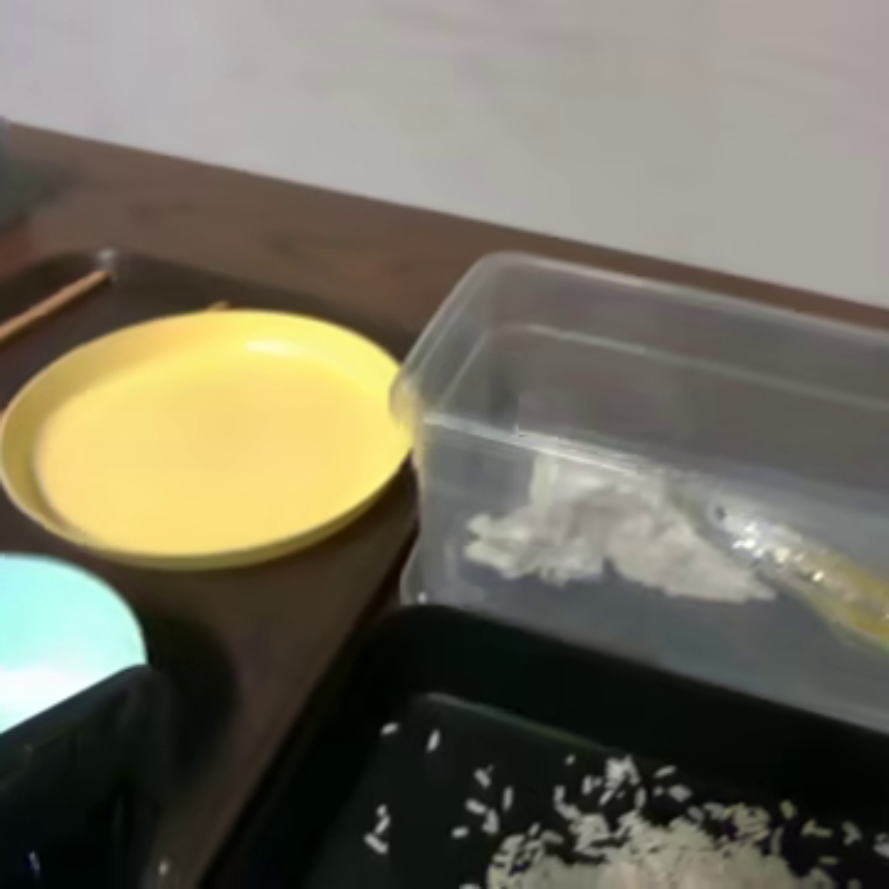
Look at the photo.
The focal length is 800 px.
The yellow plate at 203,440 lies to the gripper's left.
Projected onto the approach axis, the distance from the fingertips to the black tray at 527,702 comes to 15.0 cm.
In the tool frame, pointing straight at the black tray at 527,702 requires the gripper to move down.
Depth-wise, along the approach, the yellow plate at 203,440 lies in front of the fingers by 27.6 cm.
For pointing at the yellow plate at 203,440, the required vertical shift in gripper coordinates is down.
